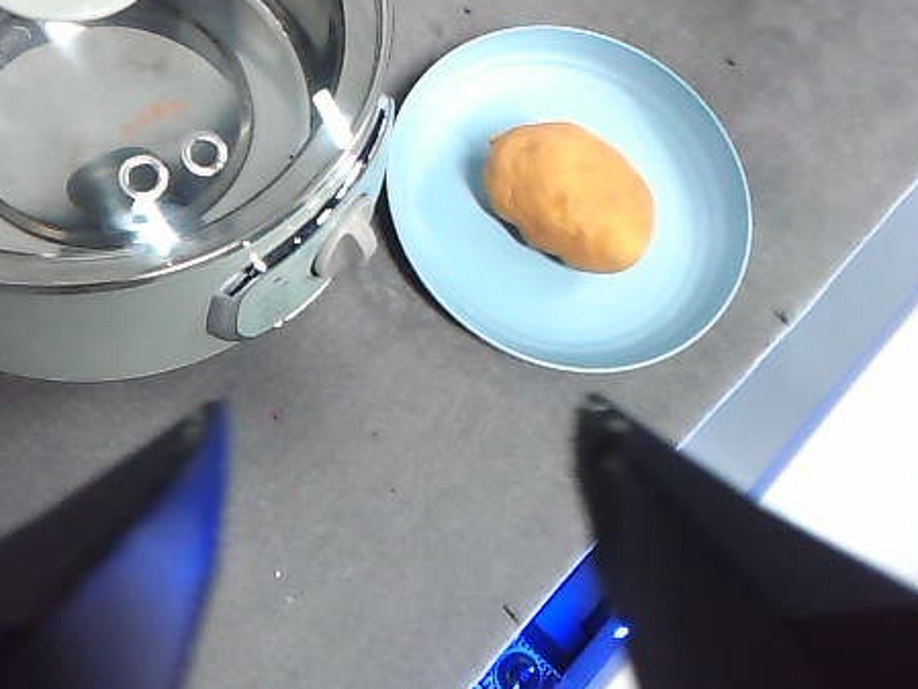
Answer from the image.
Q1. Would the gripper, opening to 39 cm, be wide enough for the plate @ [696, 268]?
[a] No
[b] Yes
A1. [b] Yes

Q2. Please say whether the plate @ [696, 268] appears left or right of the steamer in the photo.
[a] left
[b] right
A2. [b] right

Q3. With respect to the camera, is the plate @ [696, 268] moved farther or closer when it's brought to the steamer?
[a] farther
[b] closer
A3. [b] closer

